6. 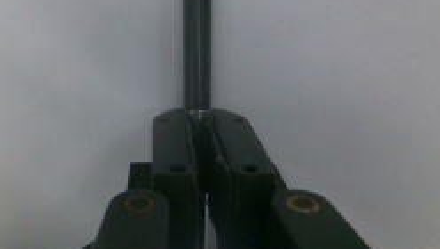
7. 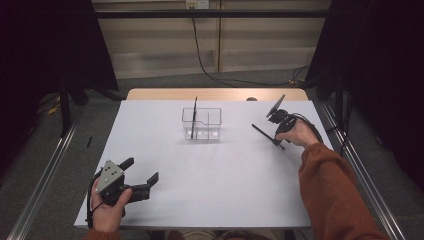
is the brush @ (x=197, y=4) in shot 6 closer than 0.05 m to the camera no
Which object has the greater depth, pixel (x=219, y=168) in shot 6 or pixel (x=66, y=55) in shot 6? pixel (x=66, y=55) in shot 6
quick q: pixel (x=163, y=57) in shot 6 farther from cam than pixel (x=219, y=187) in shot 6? yes
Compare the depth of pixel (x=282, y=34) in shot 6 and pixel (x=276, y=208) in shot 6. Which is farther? pixel (x=282, y=34) in shot 6
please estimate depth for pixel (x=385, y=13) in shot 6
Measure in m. 0.106
